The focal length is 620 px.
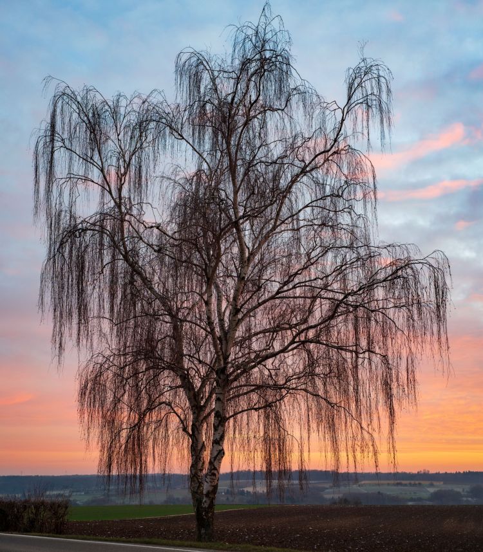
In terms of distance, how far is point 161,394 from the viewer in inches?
520

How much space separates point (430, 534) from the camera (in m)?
26.6

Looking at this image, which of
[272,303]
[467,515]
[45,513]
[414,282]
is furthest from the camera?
[467,515]

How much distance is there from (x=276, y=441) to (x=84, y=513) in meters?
36.5

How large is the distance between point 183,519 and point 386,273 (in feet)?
86.2

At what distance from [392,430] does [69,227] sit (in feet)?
25.1

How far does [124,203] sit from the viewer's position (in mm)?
13938

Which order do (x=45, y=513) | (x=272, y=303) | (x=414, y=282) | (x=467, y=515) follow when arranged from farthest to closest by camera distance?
(x=467, y=515)
(x=45, y=513)
(x=272, y=303)
(x=414, y=282)

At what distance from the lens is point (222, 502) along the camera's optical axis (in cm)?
5631

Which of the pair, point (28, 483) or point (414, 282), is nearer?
point (414, 282)

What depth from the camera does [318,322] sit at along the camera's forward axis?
12.7 metres

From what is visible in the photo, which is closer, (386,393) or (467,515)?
(386,393)

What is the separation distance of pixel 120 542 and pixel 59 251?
5.90 m

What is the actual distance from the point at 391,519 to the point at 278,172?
26.8 m

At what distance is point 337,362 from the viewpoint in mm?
12359

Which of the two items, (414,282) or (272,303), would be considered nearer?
(414,282)

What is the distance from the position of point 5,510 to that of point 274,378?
362 inches

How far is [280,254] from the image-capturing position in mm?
13719

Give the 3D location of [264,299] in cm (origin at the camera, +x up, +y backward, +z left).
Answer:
(-52, -1359, -50)

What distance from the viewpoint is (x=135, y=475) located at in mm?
12883

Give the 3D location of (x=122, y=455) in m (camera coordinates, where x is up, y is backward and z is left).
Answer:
(-3.74, -12.86, 2.48)

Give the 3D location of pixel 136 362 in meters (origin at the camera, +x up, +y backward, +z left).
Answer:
(-1.80, -12.83, 2.18)

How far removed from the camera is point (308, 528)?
28.0 meters
